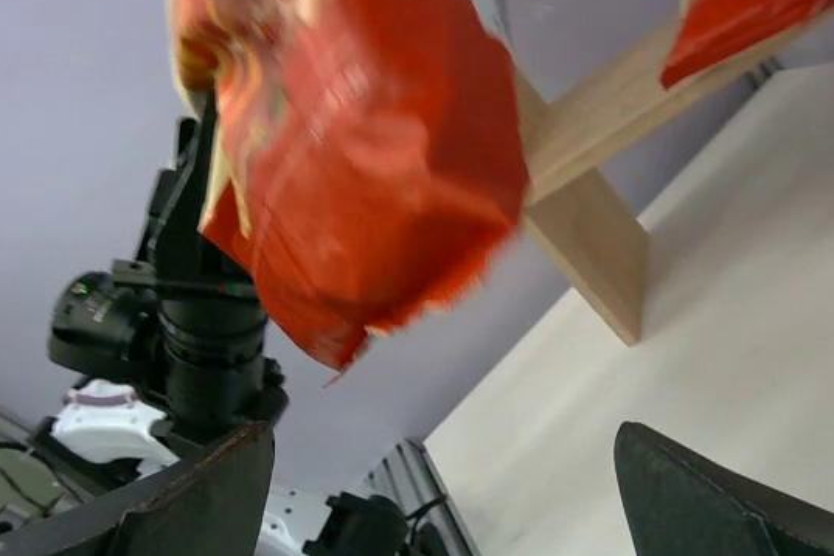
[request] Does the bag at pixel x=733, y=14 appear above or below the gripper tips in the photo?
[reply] The bag at pixel x=733, y=14 appears above the gripper tips in the photo.
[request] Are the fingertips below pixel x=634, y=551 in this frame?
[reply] No.
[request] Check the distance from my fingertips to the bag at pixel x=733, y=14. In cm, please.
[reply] Looks like 39.8cm.
